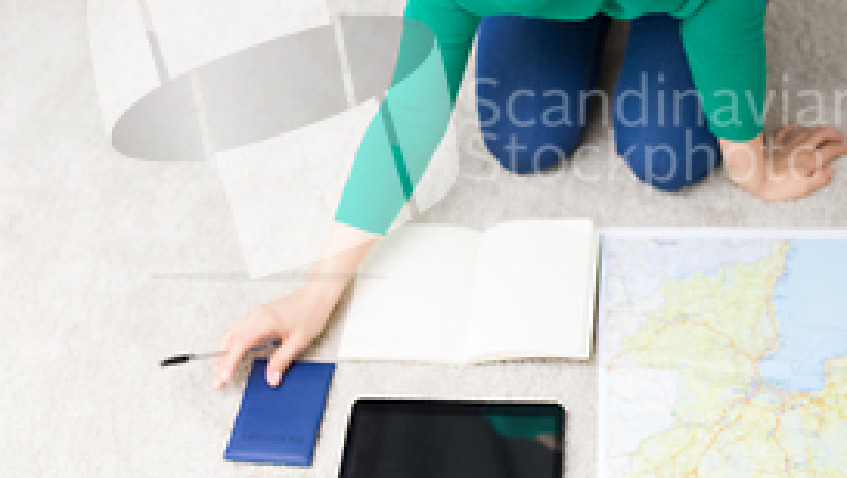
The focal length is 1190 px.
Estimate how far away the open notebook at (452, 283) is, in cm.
128.6
